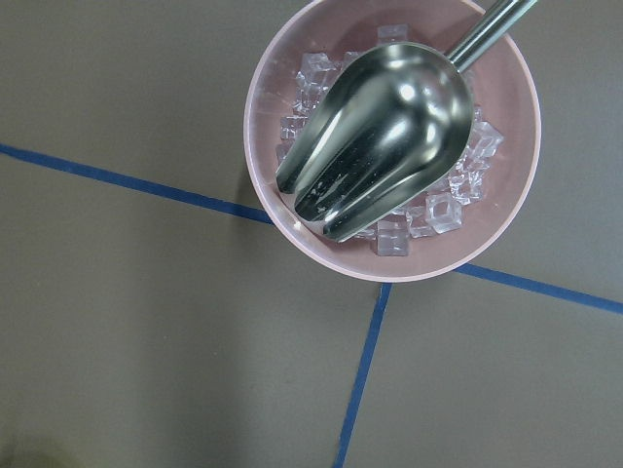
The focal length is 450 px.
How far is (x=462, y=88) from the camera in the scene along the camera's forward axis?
298mm

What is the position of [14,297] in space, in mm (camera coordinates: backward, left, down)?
(-392, 261, 57)

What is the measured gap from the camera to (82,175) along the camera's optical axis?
38.8 cm

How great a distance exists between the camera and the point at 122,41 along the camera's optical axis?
0.381 meters

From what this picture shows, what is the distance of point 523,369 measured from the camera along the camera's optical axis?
0.419m

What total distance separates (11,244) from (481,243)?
0.387 meters

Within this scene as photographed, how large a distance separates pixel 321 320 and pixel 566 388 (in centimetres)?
24.0

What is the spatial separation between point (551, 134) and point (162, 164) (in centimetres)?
34.7

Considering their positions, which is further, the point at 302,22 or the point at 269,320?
the point at 269,320

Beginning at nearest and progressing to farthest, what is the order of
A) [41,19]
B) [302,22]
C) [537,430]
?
[302,22] → [41,19] → [537,430]

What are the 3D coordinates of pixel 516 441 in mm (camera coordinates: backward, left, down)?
(-424, -192, 197)

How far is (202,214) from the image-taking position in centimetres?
39.5

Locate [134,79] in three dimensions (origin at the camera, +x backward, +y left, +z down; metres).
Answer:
(-0.384, 0.152, -0.131)

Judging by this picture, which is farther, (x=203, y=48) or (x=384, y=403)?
(x=384, y=403)

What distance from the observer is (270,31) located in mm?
387

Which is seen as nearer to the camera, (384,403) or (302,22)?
(302,22)

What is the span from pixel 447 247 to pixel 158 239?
243 millimetres

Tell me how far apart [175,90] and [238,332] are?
0.219 m

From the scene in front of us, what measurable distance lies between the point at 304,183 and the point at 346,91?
7.1 centimetres

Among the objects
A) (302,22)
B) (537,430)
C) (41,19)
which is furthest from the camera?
(537,430)

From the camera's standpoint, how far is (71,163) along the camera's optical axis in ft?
1.268

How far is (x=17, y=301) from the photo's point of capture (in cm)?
39.2

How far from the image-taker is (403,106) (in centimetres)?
31.0
